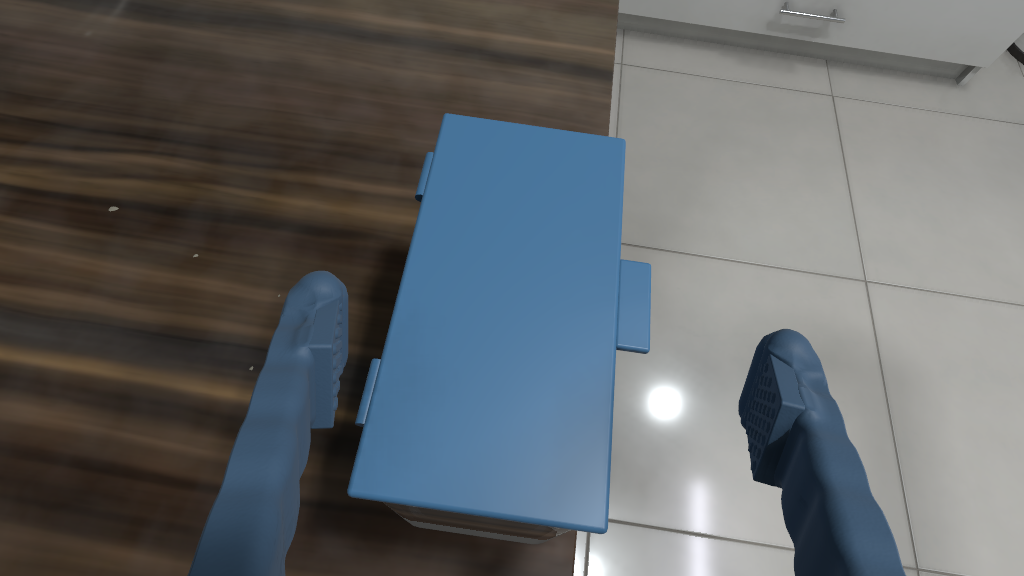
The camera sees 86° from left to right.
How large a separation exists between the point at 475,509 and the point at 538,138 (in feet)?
0.531

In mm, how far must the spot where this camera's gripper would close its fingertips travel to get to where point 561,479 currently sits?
48

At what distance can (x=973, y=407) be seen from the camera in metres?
1.157

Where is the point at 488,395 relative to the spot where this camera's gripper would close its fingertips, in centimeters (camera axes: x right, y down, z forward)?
(-2.0, 2.1, 2.3)

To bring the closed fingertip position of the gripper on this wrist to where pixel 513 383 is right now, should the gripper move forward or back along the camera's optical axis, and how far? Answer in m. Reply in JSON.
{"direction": "forward", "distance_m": 0.025}

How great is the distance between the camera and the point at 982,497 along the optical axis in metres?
1.072

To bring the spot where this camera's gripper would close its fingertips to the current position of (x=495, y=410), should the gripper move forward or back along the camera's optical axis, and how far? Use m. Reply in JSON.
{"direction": "forward", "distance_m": 0.020}

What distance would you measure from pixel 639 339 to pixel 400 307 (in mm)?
93

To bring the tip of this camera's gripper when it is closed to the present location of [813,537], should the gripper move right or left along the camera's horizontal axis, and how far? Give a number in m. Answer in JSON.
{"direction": "right", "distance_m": 0.047}

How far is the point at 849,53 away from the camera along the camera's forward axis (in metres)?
1.602

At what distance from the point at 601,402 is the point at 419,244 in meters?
0.095

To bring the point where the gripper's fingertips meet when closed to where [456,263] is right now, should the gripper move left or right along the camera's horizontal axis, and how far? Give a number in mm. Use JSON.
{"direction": "left", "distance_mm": 34}

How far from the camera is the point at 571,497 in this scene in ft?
0.604

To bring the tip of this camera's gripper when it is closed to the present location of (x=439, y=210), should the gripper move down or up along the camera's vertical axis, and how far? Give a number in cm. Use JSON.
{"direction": "up", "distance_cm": 5.1}

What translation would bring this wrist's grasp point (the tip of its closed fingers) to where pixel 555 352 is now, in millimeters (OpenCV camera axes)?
(5, 6, 32)

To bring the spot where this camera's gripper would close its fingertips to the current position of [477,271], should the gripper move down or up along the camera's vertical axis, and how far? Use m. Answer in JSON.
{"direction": "up", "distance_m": 0.024}

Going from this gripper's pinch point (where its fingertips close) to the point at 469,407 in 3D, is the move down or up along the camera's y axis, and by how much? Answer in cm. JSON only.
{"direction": "down", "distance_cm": 2.5}

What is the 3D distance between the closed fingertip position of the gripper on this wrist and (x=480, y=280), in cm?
5.4

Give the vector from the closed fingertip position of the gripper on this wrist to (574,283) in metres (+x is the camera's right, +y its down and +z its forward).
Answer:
(0.014, -0.020, 0.046)

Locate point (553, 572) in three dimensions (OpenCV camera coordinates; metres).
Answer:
(0.022, 0.152, 0.295)
